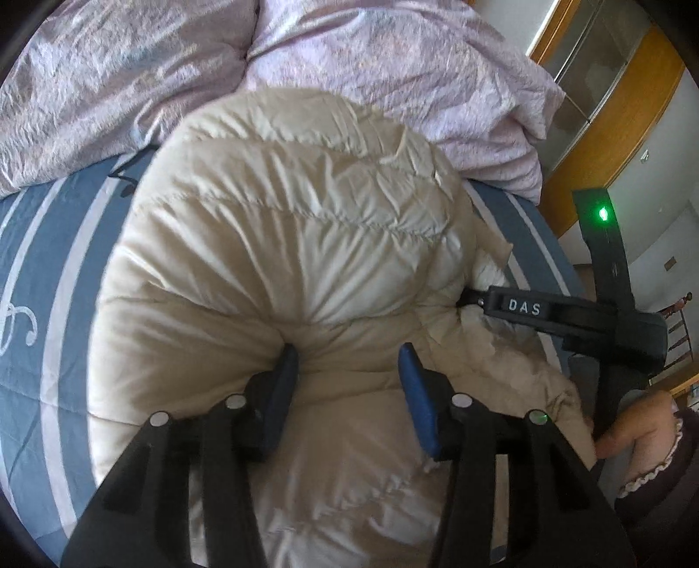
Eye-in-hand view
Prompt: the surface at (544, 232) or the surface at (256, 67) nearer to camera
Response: The surface at (256, 67)

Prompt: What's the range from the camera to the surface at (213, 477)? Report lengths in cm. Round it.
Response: Approx. 5 centimeters

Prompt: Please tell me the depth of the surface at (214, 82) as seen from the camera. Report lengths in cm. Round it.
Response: Approx. 24 centimeters

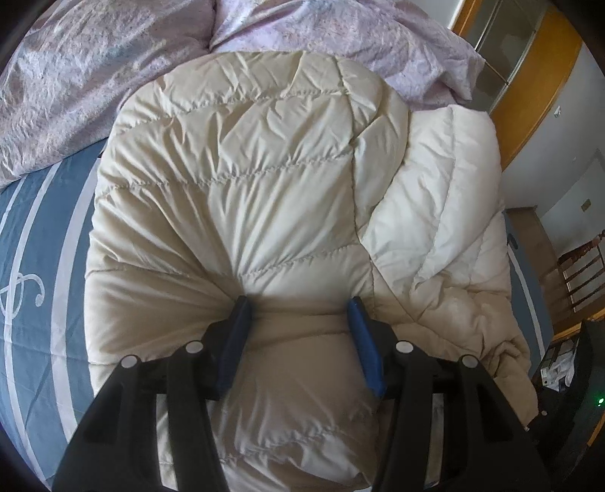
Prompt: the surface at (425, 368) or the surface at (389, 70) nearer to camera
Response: The surface at (425, 368)

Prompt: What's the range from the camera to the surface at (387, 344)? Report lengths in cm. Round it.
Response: Approx. 8 centimeters

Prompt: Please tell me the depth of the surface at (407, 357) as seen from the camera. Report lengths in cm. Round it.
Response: Approx. 7 centimeters

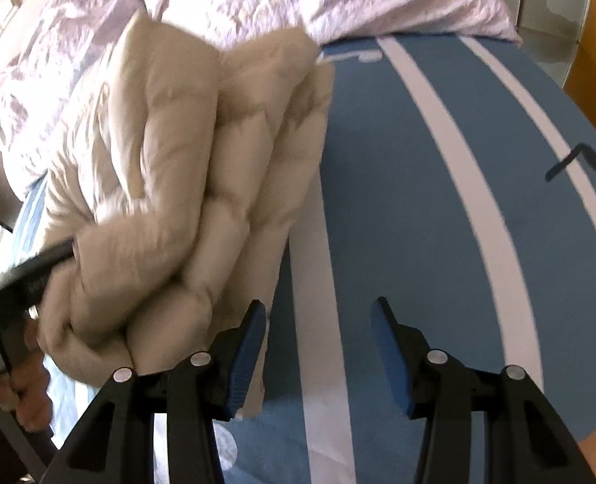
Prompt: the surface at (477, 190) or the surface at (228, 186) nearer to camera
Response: The surface at (228, 186)

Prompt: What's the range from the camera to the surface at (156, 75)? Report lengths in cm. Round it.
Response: Approx. 11 centimeters

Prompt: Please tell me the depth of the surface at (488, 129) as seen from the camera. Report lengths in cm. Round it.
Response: Approx. 19 centimeters

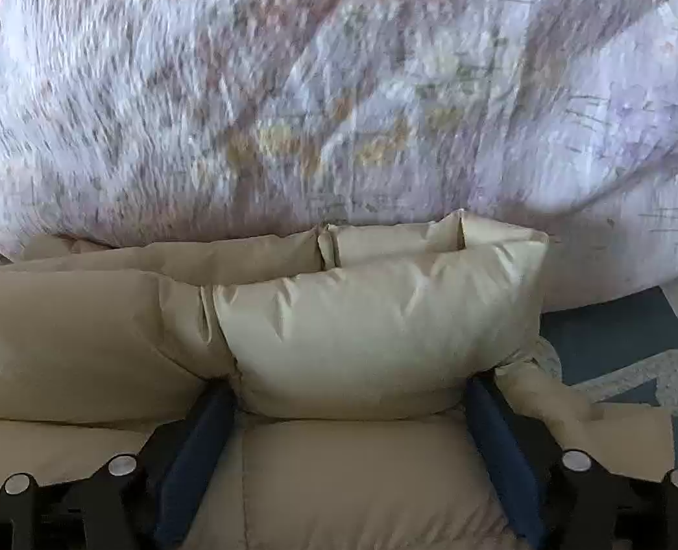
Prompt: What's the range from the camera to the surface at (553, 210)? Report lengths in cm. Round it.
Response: Approx. 17 centimeters

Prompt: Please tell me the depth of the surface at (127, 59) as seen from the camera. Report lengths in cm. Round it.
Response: Approx. 13 centimeters

